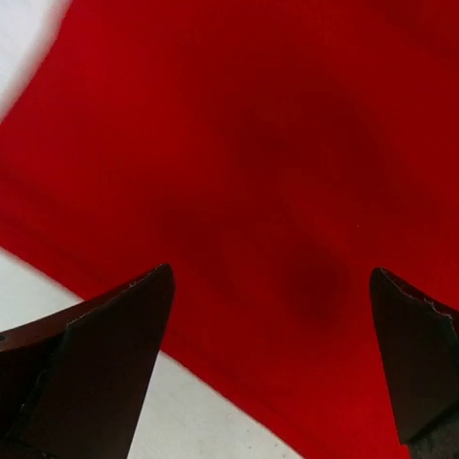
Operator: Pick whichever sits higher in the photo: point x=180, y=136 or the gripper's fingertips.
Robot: Point x=180, y=136.
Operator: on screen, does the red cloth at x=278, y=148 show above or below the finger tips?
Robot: Above.
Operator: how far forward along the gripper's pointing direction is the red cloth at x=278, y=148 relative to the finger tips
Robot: 62 millimeters.
